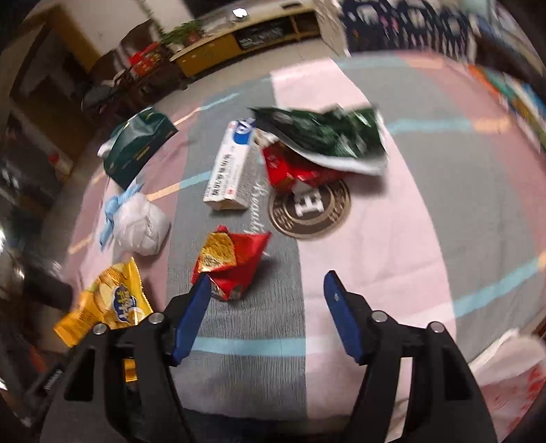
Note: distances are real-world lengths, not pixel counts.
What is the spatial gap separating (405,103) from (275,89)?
217 mm

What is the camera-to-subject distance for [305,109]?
271mm

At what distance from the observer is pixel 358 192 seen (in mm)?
192

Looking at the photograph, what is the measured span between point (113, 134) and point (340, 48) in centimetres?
159.7

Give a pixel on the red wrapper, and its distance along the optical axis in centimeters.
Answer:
(231, 262), 15.1 centimeters

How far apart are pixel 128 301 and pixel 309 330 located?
0.562 ft

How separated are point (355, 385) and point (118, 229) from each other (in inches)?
11.27

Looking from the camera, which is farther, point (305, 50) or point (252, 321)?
point (305, 50)

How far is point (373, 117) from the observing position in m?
0.151

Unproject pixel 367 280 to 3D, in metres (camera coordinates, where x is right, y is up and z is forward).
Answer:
(0.076, -0.047, 0.156)

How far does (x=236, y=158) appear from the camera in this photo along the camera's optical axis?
234 millimetres

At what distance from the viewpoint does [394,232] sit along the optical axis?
0.164 m

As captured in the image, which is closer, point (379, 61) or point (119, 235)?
point (119, 235)

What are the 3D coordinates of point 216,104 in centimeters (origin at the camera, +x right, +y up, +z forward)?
(-10.9, 22.8, 35.9)

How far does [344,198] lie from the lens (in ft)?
0.638

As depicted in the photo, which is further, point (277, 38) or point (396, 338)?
point (277, 38)

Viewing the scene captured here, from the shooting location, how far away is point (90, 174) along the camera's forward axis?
192.2 centimetres

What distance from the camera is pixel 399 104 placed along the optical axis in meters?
0.225
